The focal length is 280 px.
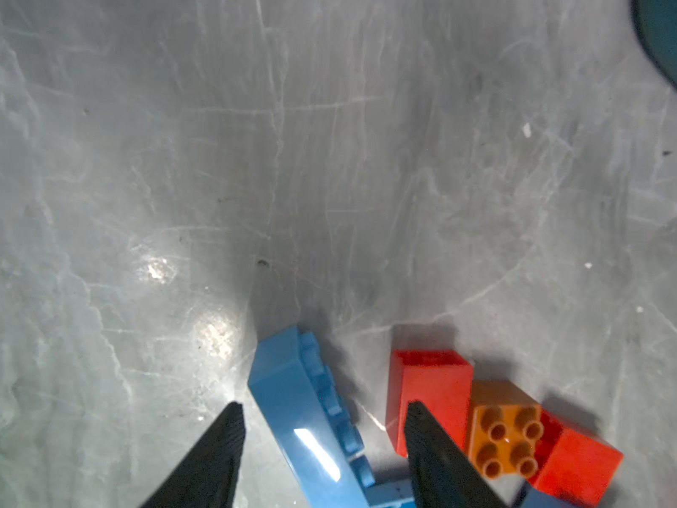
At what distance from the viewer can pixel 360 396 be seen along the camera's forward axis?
0.13m

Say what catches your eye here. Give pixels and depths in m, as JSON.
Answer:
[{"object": "adjoining red brick", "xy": [434, 382], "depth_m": 0.122}, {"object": "blue brick", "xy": [289, 396], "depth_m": 0.095}]

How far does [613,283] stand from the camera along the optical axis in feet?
0.48

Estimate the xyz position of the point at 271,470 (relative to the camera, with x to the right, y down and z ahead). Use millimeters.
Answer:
(-31, 94, 130)

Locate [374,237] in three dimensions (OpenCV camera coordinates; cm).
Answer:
(1.5, -0.7, 12.5)

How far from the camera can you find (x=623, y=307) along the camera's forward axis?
149mm

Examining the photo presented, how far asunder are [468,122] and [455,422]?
12.2cm

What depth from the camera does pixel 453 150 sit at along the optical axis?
0.414 ft

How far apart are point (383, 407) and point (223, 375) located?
7.6cm

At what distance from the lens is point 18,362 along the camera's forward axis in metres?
0.11

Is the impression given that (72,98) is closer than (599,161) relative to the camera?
Yes

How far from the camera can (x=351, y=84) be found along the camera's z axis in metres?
0.12

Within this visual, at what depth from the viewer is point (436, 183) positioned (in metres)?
0.13

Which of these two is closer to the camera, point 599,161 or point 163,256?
point 163,256

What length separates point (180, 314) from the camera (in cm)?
11.6

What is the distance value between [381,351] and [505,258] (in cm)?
7.1

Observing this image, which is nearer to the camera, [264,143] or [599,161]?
[264,143]

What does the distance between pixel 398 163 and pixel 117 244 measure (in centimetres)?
11.9
